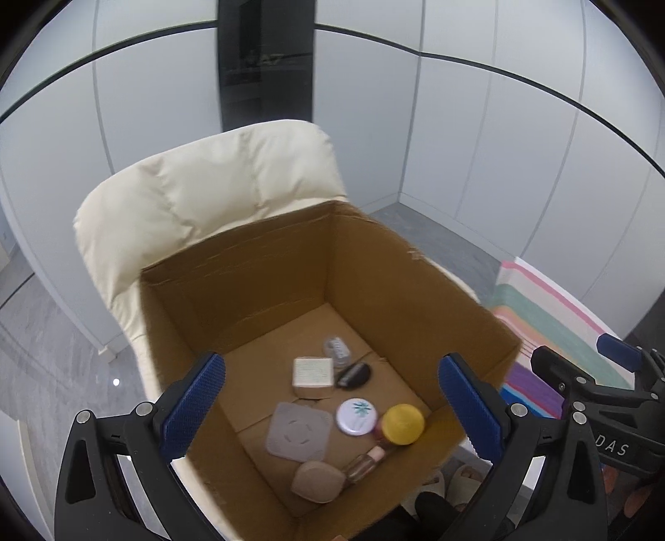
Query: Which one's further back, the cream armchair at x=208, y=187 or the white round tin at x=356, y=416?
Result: the cream armchair
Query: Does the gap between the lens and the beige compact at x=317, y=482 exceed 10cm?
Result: yes
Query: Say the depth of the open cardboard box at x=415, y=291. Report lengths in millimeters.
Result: roughly 293mm
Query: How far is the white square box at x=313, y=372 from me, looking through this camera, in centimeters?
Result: roughly 33.3cm
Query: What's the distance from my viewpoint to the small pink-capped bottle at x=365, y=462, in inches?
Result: roughly 11.0in
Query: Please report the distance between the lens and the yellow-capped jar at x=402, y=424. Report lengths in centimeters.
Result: roughly 27.7cm
